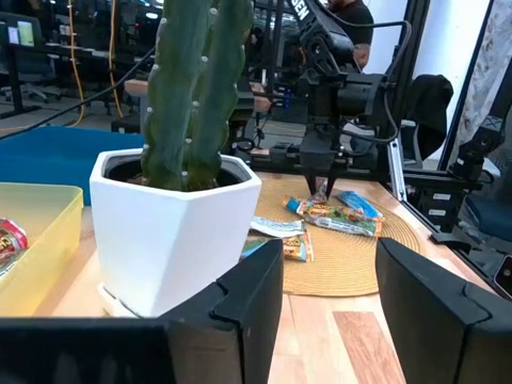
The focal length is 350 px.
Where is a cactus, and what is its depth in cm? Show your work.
Position in the image: (205, 26)
Edge pixels: (148, 83), (235, 100)
Span in the image = √((235 − 148)² + (100 − 83)²) = 89 px
Real span ≈ 6.5 cm
Distance from the camera = focal length × real span / span in the image = 350 × 6.5 / 89 = 25.6 cm
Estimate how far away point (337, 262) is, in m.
0.475
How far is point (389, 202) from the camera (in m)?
0.720
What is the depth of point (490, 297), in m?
0.067
